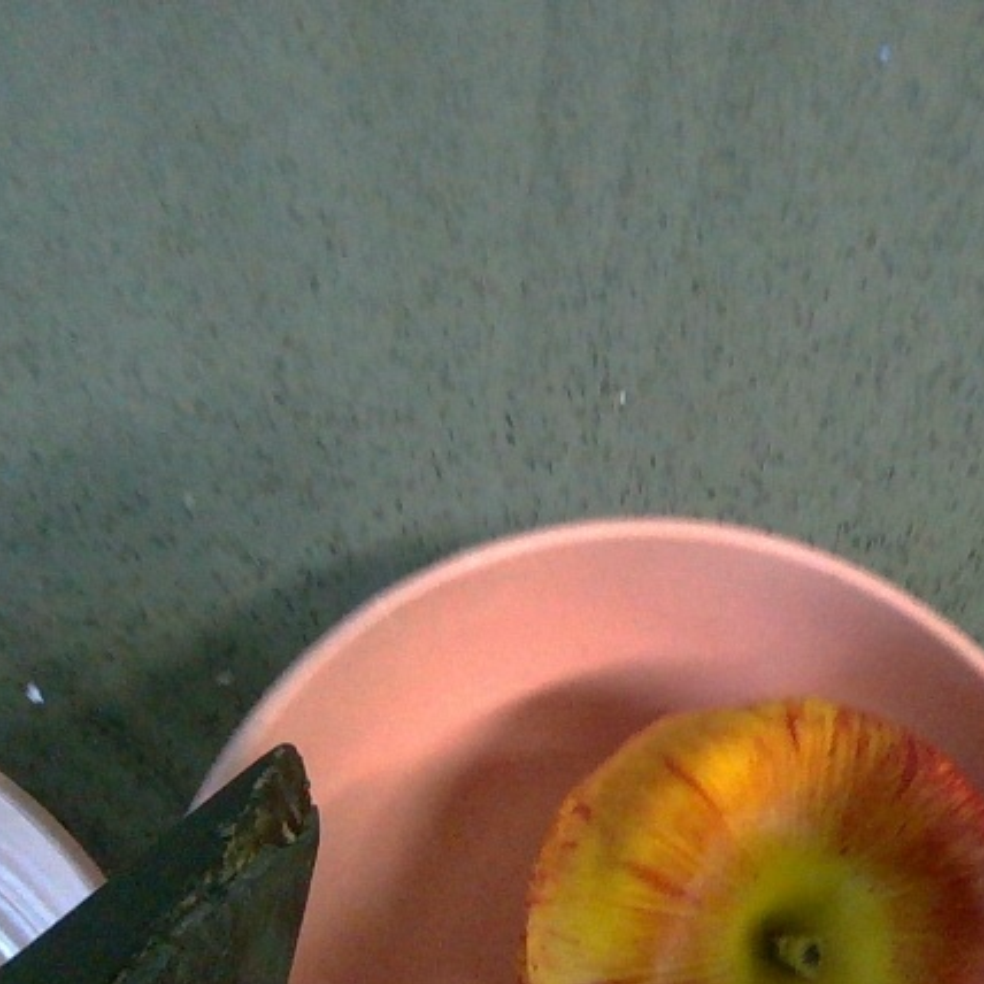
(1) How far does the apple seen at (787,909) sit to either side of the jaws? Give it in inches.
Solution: right by 0.6 in
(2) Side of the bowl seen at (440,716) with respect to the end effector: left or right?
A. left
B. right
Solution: A
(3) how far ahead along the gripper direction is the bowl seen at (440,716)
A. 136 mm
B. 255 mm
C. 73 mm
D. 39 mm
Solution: D
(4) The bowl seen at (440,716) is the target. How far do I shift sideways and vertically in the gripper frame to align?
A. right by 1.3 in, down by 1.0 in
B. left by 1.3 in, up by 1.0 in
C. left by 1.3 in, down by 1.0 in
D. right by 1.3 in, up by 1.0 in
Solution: C
